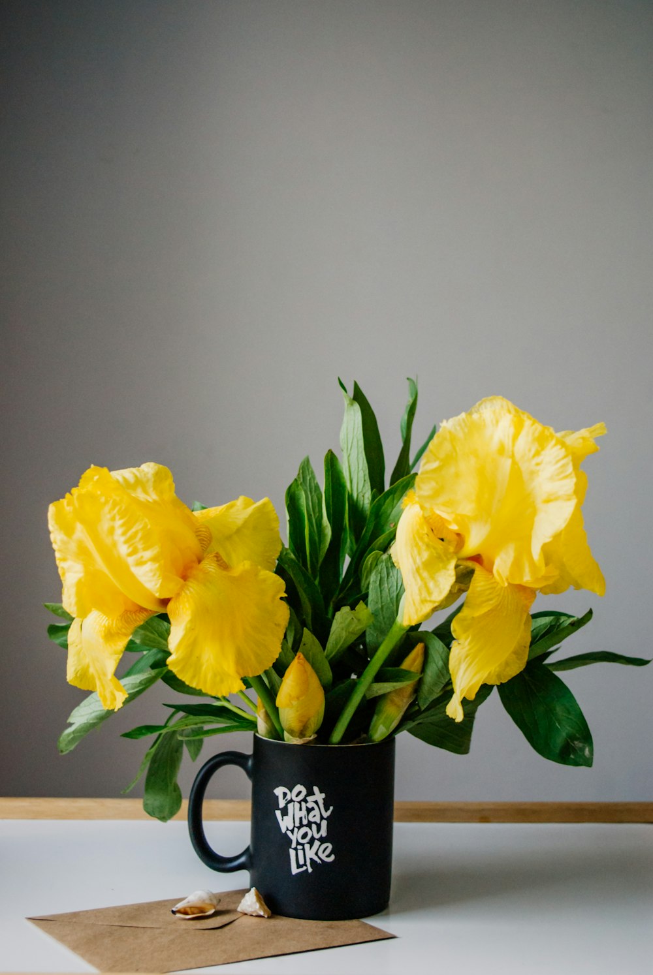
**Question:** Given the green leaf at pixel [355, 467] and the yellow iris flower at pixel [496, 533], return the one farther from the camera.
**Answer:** green leaf

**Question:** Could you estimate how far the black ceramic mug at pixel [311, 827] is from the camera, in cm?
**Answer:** 78.4

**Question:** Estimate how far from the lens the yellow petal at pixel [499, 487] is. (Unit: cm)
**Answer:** 69.9

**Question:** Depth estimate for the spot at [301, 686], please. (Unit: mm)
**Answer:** 767

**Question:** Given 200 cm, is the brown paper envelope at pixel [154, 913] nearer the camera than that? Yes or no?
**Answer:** yes

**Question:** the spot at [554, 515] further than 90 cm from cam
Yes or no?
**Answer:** no

